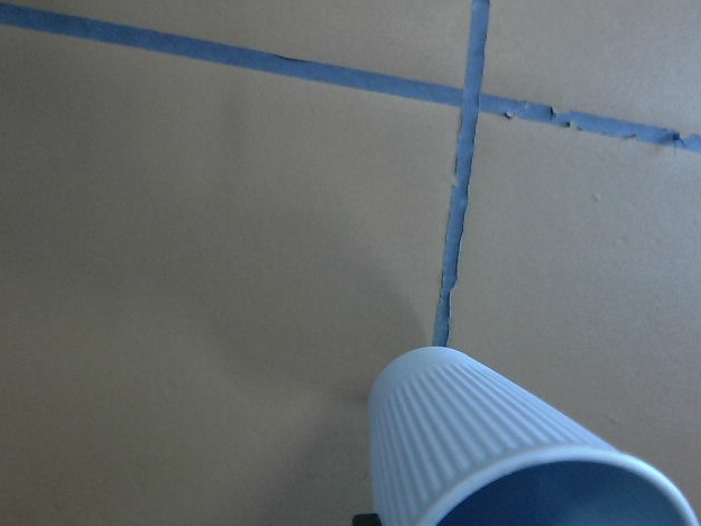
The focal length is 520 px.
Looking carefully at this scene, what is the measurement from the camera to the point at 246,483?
0.260 m

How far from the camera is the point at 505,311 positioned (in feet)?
0.933

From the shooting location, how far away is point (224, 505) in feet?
0.848

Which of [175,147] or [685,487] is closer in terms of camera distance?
[175,147]

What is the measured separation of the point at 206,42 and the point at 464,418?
0.689 ft

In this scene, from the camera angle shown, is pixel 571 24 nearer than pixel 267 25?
No

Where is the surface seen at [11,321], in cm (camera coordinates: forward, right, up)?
(24.1, -15.8, -2.7)

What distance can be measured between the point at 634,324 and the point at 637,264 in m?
0.035

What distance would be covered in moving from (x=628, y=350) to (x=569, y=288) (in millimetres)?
52

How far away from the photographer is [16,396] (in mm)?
242

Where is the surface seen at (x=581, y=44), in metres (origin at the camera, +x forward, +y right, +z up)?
(0.291, 0.129, 0.122)

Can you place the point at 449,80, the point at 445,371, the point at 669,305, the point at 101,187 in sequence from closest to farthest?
the point at 445,371, the point at 101,187, the point at 449,80, the point at 669,305

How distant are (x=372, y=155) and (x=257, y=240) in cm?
7.4

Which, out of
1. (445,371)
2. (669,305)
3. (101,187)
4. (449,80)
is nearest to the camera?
(445,371)

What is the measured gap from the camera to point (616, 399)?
0.296 m

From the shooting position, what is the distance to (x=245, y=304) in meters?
0.260

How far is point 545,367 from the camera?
0.947 feet

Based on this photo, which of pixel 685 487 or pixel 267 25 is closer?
pixel 267 25

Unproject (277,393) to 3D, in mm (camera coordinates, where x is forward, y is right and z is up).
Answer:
(263, -37, -66)

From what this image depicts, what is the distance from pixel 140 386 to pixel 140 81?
5.79 inches

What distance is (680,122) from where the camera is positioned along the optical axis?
30.3cm

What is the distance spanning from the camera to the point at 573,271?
29.1cm

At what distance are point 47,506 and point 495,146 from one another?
287 mm
